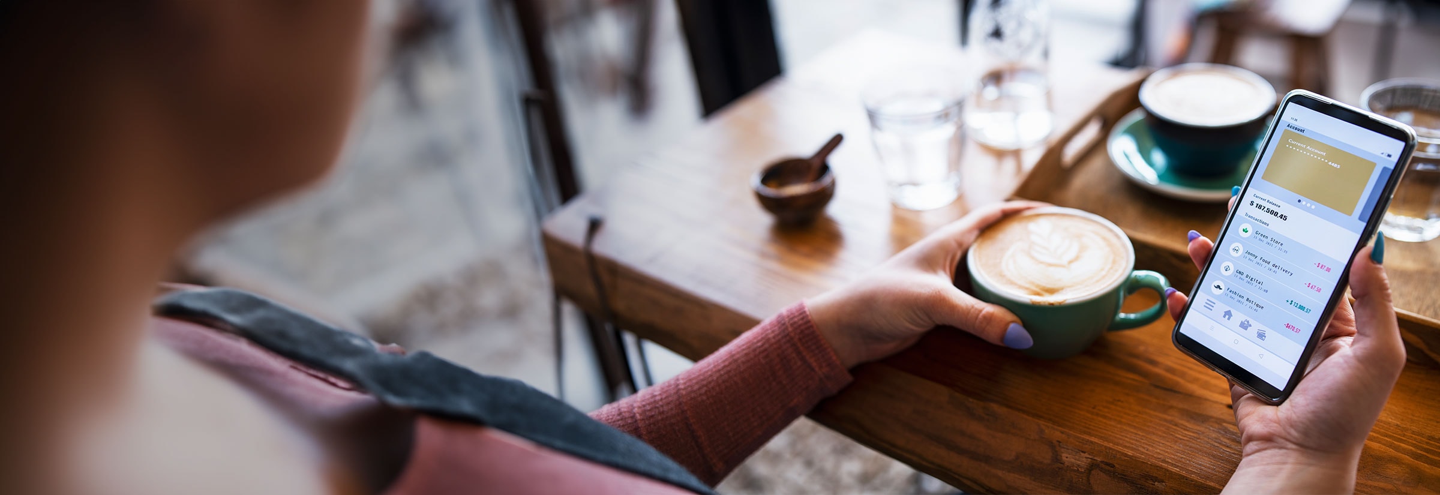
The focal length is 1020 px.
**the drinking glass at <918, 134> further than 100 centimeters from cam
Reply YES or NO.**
NO.

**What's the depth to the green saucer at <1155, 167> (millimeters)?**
The depth is 712 millimeters.

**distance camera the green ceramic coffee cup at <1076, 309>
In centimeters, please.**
That's 56.2 centimeters.

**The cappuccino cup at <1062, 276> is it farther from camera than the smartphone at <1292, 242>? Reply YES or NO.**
YES.

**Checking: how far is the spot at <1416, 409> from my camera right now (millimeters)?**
Roughly 542 millimeters from the viewpoint.

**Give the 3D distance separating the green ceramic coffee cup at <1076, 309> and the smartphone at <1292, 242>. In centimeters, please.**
That's roughly 11.1 centimeters.

